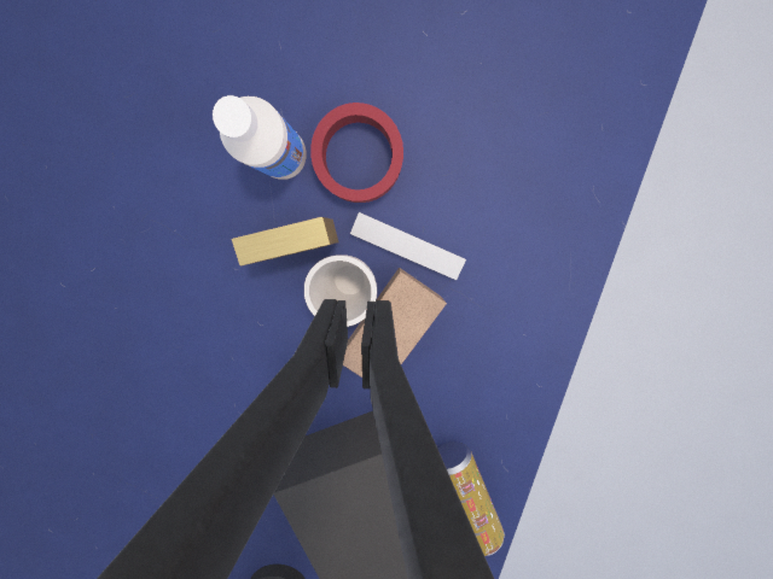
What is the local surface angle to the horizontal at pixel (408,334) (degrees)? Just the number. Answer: 0
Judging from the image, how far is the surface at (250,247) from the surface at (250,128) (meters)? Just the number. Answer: 0.114
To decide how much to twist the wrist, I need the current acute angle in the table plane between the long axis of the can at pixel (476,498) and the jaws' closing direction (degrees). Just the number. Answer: 66
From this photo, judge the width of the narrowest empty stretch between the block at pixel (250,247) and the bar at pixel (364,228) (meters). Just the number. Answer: 0.017
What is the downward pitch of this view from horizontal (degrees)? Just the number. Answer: 80
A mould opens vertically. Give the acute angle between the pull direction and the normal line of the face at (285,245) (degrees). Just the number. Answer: 0
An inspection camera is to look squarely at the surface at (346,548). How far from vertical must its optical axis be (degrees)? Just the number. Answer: 0
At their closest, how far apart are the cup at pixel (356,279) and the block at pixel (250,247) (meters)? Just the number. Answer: 0.012
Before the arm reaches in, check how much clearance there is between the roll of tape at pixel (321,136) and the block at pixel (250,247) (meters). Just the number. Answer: 0.026
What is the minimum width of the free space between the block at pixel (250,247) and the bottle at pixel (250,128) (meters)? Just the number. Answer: 0.056
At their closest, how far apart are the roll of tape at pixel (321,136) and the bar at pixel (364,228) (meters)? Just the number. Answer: 0.011
